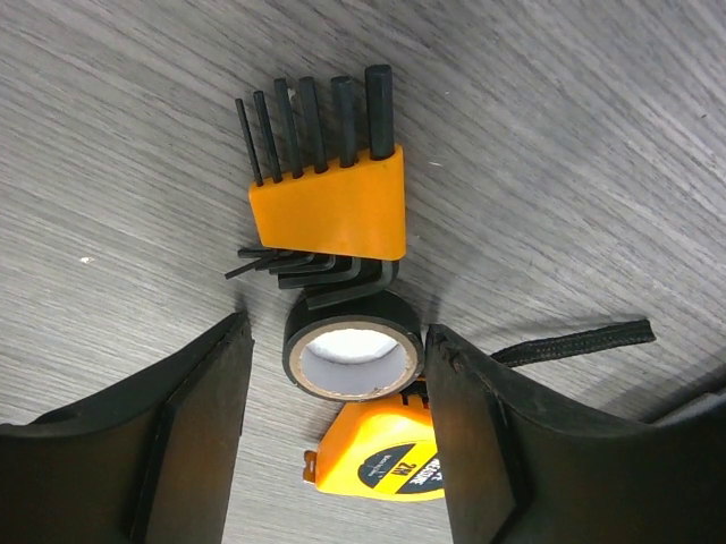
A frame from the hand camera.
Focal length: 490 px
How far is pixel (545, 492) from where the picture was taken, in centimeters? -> about 6 cm
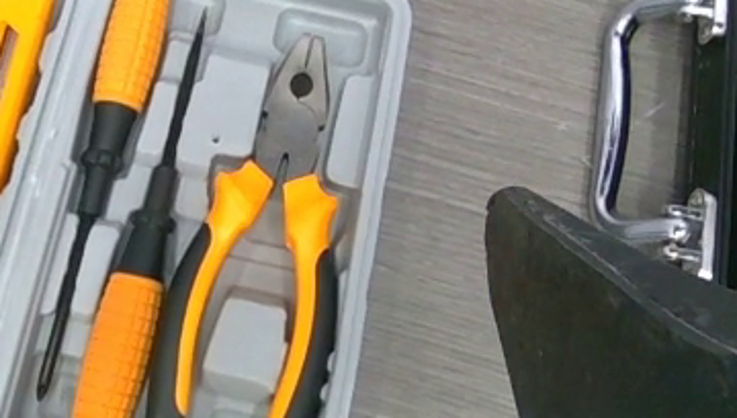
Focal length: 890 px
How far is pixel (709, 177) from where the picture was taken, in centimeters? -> about 34 cm
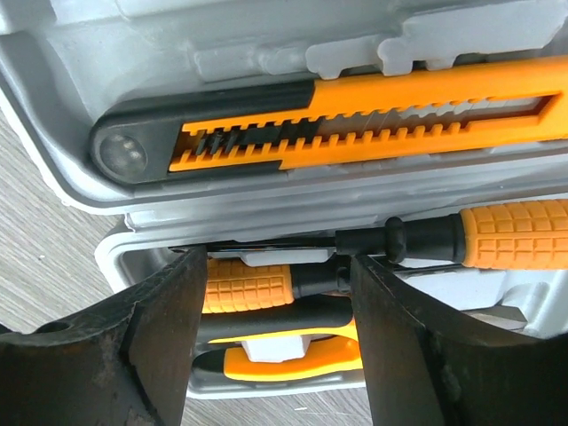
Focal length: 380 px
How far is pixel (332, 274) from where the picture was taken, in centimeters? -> about 15 cm
